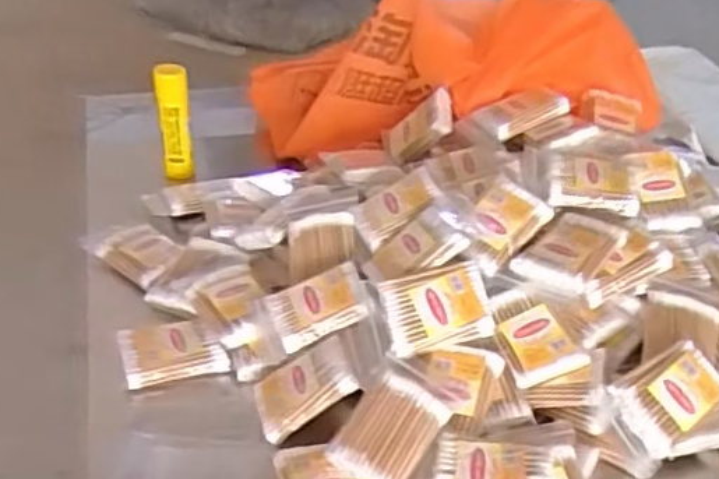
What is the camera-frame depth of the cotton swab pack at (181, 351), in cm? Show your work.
Edge pixels: (121, 363), (221, 343)
Real size parallel to the image plane ≈ 7.7 cm
Apparent size = √((221 - 121)² + (363 - 343)²) = 102 px
Focal length ≈ 790 px
Depth = focal length · real size / apparent size = 790 · 7.7 / 102 = 59.6 cm
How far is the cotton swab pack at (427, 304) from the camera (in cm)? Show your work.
Edge pixels: (385, 323), (488, 297)
Real size parallel to the image plane ≈ 7.5 cm
Apparent size = √((488 - 385)² + (323 - 297)²) = 106 px
Depth = focal length · real size / apparent size = 790 · 7.5 / 106 = 55.9 cm
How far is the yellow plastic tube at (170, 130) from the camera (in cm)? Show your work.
Edge pixels: (167, 63), (181, 183)
Real size parallel to the image plane ≈ 12.0 cm
Apparent size = √((181 - 167)² + (183 - 63)²) = 121 px
Depth = focal length · real size / apparent size = 790 · 12.0 / 121 = 78.3 cm
